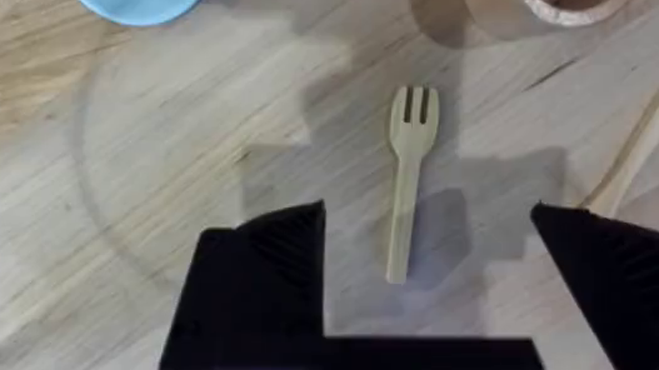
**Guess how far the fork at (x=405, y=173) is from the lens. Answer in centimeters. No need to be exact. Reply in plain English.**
26 centimetres, roughly.

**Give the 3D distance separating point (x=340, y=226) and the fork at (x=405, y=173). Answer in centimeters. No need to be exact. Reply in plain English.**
roughly 5 centimetres

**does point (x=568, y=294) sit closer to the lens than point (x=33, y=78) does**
No.

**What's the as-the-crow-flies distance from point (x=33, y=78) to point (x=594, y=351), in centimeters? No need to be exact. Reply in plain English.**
Just about 37 centimetres.

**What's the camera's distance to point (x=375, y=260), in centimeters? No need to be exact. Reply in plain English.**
Maybe 27 centimetres.

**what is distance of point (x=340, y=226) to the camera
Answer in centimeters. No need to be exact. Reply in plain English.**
It's about 26 centimetres away.

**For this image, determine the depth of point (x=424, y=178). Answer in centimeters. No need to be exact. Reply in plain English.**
Its depth is about 26 centimetres.

